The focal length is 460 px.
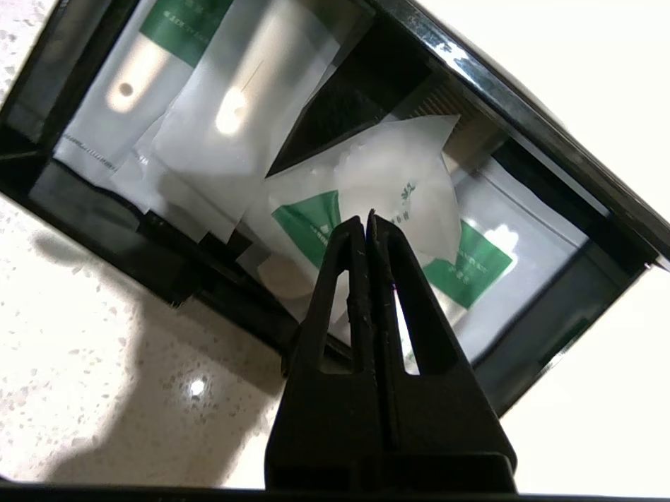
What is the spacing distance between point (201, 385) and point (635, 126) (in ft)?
0.679

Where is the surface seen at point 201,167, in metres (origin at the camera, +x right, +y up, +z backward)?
(-0.047, 0.029, -0.160)

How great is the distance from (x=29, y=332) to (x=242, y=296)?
113 millimetres

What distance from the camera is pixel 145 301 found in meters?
0.213

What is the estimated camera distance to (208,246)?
0.188 m

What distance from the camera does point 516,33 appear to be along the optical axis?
12.5cm

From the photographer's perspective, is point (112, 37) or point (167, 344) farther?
point (167, 344)

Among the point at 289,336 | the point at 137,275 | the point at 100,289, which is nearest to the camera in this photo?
the point at 137,275

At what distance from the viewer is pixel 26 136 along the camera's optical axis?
15.6cm

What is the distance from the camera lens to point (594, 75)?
0.129 metres

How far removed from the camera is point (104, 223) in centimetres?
16.3

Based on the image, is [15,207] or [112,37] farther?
[15,207]

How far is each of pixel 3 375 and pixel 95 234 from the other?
0.128 m

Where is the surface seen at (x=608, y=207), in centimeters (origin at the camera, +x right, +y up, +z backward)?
(8.2, 1.3, -13.8)

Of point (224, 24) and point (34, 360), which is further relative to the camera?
point (34, 360)

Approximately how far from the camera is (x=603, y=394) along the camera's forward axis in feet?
1.320

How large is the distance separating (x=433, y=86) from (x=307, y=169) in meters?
0.056

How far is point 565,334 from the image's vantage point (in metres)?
0.175

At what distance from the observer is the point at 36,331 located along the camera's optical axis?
0.215 m

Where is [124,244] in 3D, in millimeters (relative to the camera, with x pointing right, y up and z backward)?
(-74, 2, -160)

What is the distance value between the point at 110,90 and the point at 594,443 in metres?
0.462

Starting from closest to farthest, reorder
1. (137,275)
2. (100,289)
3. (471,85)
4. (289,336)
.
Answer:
(471,85)
(137,275)
(289,336)
(100,289)

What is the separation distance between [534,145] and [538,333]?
0.287 feet
